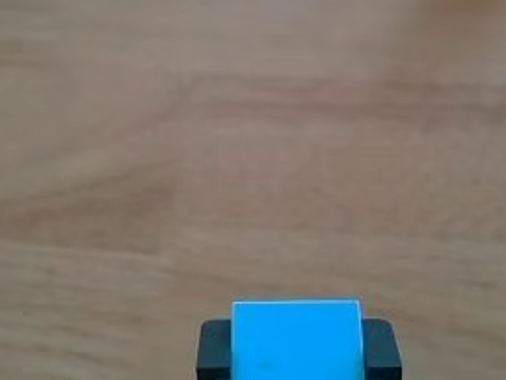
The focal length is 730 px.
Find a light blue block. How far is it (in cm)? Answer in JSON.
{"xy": [294, 349], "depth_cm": 15.9}
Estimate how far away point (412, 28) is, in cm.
28.2
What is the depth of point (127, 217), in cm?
25.2
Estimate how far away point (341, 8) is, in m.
0.291
